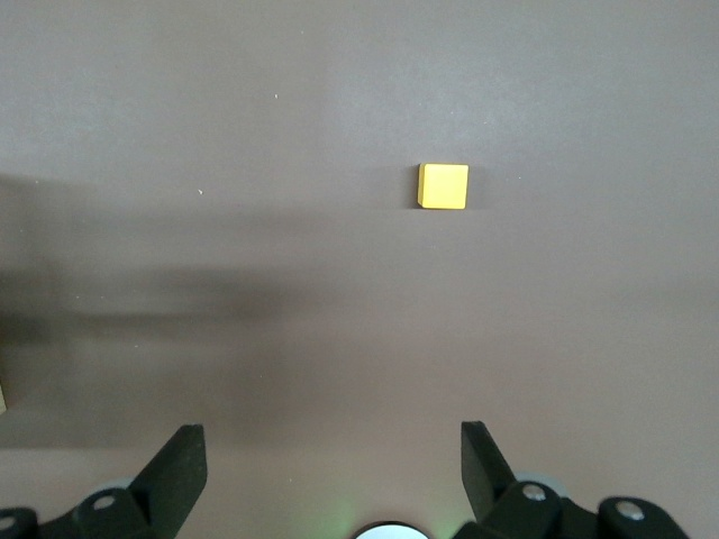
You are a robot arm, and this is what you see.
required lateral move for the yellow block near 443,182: right
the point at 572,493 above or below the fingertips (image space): below
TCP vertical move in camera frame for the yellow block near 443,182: up
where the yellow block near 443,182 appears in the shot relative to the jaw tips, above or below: above
